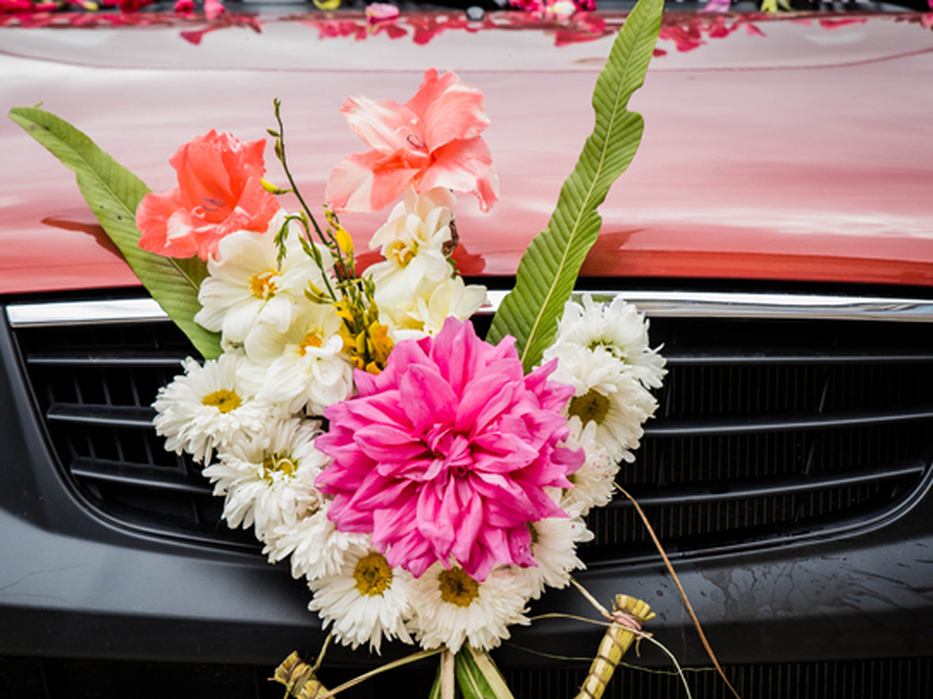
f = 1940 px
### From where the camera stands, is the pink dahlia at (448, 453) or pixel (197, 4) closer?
The pink dahlia at (448, 453).

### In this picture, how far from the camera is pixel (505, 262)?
That's 1.34 m.

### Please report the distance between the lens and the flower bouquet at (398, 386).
It's roughly 1.25 m from the lens.

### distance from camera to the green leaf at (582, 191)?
The green leaf at (582, 191) sits about 1.32 m away.

